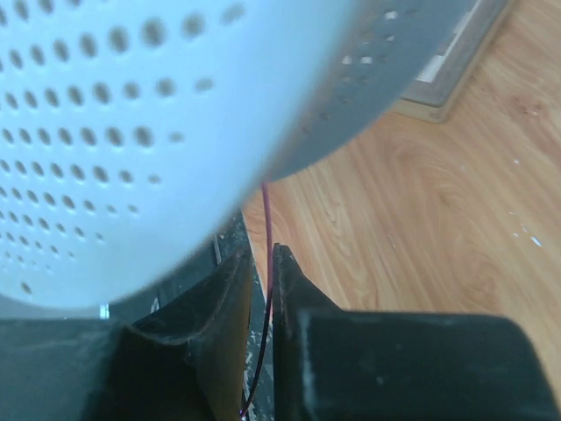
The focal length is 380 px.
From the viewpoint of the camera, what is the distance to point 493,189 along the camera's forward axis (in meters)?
0.30

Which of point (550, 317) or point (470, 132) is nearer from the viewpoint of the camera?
point (550, 317)

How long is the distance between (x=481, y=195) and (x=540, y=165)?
51 millimetres

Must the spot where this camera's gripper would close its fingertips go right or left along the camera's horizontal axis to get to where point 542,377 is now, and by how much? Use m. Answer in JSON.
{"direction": "right", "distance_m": 0.030}

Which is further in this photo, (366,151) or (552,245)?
(366,151)

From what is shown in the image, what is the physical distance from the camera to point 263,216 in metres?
0.37

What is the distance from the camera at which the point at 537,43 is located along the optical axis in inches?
13.89

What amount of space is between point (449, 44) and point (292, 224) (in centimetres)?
22.4

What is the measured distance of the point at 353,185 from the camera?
34.7cm

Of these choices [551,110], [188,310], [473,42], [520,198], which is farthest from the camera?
[473,42]

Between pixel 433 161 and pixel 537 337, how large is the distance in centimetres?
15.5

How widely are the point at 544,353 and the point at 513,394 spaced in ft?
0.90

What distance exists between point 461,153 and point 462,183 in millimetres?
31

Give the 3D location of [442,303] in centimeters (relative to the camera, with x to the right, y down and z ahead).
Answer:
(11.9, 6.8, 27.8)

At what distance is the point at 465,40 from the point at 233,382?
370 mm

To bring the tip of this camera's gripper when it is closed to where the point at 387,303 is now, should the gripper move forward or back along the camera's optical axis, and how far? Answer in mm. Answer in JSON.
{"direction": "forward", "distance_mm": 142}

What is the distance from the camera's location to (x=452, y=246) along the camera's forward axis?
294 mm

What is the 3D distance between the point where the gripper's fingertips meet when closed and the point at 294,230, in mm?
198

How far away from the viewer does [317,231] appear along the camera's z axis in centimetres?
33.8

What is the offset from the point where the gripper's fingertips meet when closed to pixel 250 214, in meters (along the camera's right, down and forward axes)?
(-0.021, -0.013, 0.222)

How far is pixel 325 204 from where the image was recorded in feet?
1.14

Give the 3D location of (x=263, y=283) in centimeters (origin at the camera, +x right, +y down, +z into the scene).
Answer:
(-1.5, 6.5, 33.4)

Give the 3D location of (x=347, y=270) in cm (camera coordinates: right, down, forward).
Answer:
(5.5, 5.0, 31.3)

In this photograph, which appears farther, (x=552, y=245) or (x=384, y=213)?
(x=384, y=213)

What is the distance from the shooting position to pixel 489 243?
286 mm

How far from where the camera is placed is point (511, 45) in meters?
0.36

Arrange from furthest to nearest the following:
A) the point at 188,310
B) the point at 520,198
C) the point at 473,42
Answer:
the point at 473,42 > the point at 520,198 > the point at 188,310
